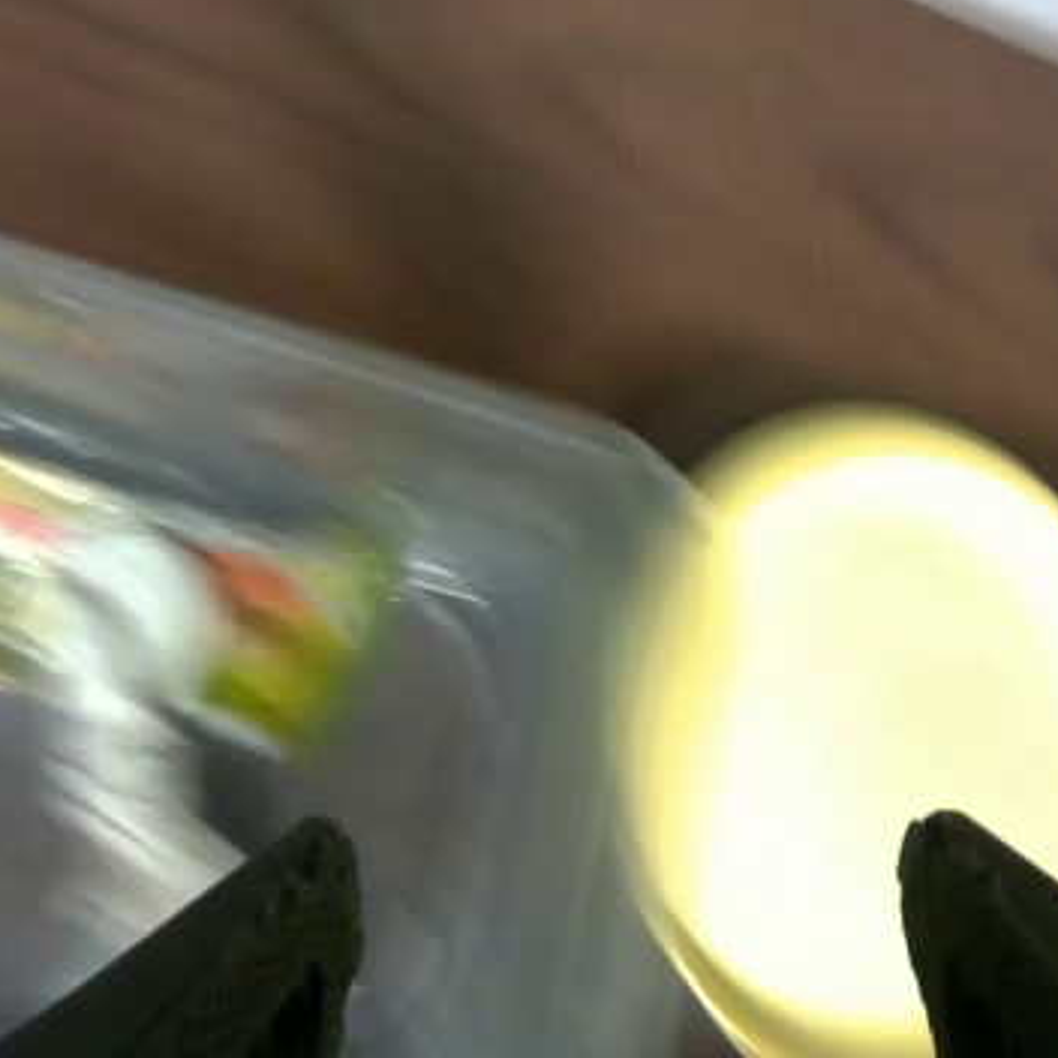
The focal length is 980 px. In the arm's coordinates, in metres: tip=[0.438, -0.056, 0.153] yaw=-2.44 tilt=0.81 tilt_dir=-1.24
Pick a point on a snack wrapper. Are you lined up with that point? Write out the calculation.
Snack wrapper: at (16, 533)
Going straight down, the gripper lands at: (384, 824)
Gap right in the picture ≈ -0.084 m
Gap up in the picture ≈ 0.060 m
Picture right, in the arm's axes = (cos(yaw), sin(yaw)) = (cos(-2.44), sin(-2.44)) = (-0.764, -0.645)
Picture up, in the arm's axes = (-sin(yaw), cos(yaw)) = (0.645, -0.764)
Move = gap right × picture right + gap up × picture up = -0.084 × (-0.764, -0.645) + 0.060 × (0.645, -0.764) = (0.103, 0.008) m
Target = tip + move = (0.438, -0.056) + (0.103, 0.008) = (0.541, -0.048) m
Length of the move = √(0.103² + 0.008²) = 0.103 m
Lined up (within 0.02 m)? 0.103 ≥ 0.02, so no
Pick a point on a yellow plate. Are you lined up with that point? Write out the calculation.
Yellow plate: at (918, 728)
Going straight down, the gripper lands at: (384, 824)
Gap right in the picture ≈ 0.154 m
Gap up in the picture ≈ 0.029 m
Picture right, in the arm's axes = (cos(yaw), sin(yaw)) = (cos(-2.44), sin(-2.44)) = (-0.764, -0.645)
Picture up, in the arm's axes = (-sin(yaw), cos(yaw)) = (0.645, -0.764)
Move = gap right × picture right + gap up × picture up = 0.154 × (-0.764, -0.645) + 0.029 × (0.645, -0.764) = (-0.099, -0.121) m
Target = tip + move = (0.438, -0.056) + (-0.099, -0.121) = (0.339, -0.177) m
Length of the move = √((-0.099)² + (-0.121)²) = 0.156 m
Lined up (within 0.02 m)? 0.156 ≥ 0.02, so no
